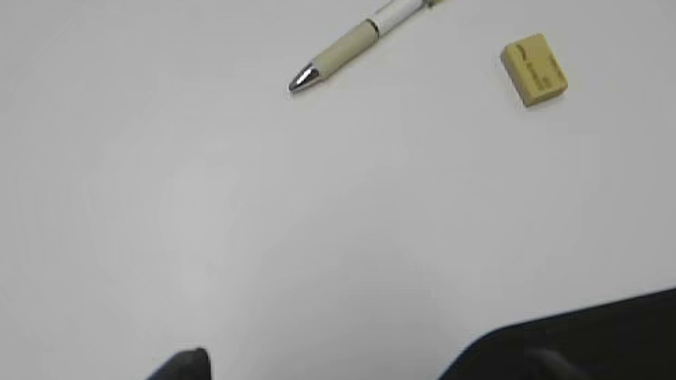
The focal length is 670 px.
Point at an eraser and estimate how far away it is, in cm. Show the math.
Position in the image: (530, 62)
Edge pixels: (519, 41), (549, 99)
Span in pixels = sqrt((549 - 519)^2 + (99 - 41)^2) = 65 px
Physical span: about 3.4 cm
Distance = focal length * physical span / span in pixels = 670 * 3.4 / 65 = 35.0 cm
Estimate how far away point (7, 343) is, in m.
0.293
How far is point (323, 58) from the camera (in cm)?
33.2
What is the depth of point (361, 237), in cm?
31.8
